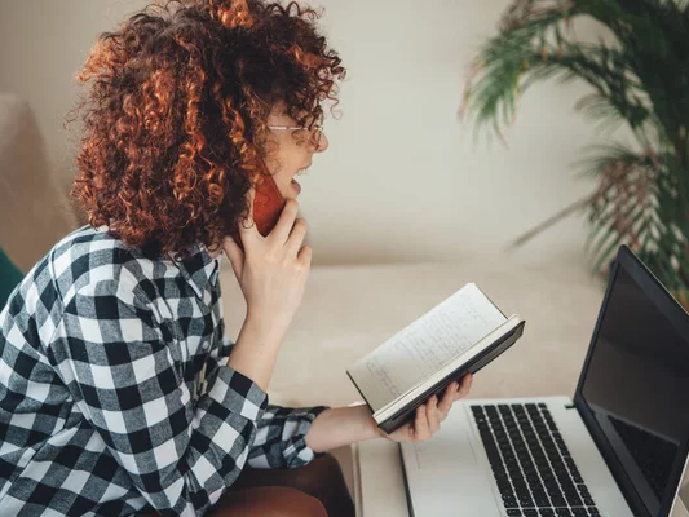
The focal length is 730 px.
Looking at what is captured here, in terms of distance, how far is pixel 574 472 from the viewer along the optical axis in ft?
3.17

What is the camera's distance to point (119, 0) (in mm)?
1995

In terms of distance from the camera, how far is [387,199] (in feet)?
7.44

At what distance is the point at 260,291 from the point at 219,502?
11.2 inches

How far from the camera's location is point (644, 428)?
88cm

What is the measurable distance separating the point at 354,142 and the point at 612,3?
827 millimetres

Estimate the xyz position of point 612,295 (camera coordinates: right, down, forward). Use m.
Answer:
(0.38, 0.05, 1.04)

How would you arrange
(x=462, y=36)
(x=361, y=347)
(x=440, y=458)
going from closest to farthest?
(x=440, y=458)
(x=361, y=347)
(x=462, y=36)

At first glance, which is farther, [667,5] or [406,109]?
[406,109]

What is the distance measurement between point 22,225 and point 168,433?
757mm

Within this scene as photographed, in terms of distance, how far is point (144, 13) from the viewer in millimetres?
920

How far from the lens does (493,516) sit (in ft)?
2.90

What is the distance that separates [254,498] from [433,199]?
1.47 metres

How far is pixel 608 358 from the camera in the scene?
1021 millimetres

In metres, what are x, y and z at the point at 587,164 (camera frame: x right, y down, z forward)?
(0.73, -0.28, 2.22)

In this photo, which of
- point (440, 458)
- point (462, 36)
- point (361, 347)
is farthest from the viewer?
point (462, 36)

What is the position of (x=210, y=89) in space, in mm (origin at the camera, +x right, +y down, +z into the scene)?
(-155, -194, 841)

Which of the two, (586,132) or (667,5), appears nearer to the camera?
(667,5)

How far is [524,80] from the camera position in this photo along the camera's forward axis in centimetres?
205

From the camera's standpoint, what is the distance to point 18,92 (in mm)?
2060

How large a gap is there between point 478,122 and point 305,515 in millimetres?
1215

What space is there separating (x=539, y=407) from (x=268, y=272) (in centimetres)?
48

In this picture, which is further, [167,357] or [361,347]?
[361,347]
